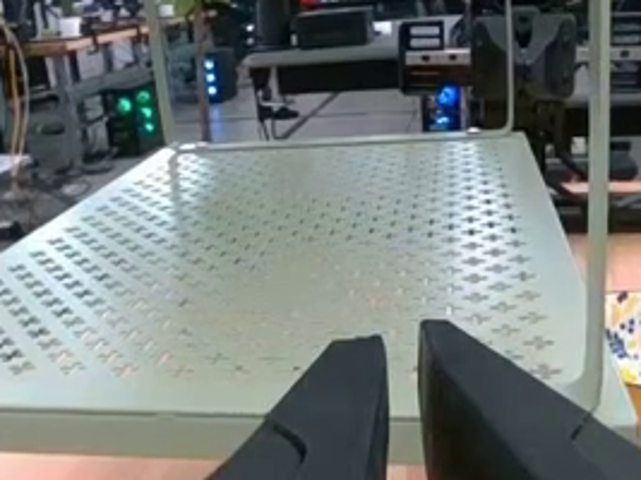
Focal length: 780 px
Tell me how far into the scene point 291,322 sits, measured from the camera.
0.240m.
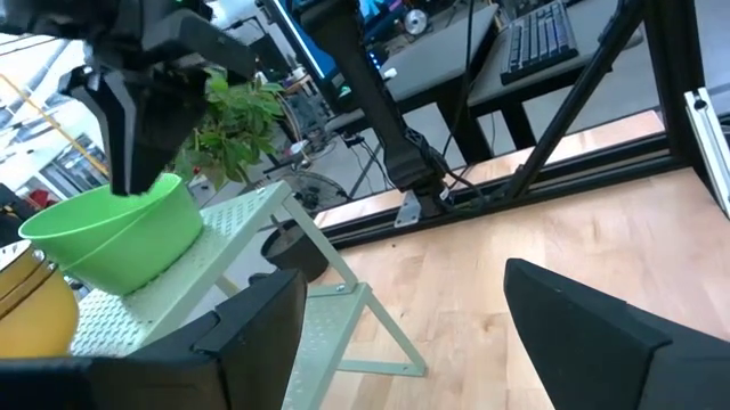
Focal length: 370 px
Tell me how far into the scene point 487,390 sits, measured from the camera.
0.381m.
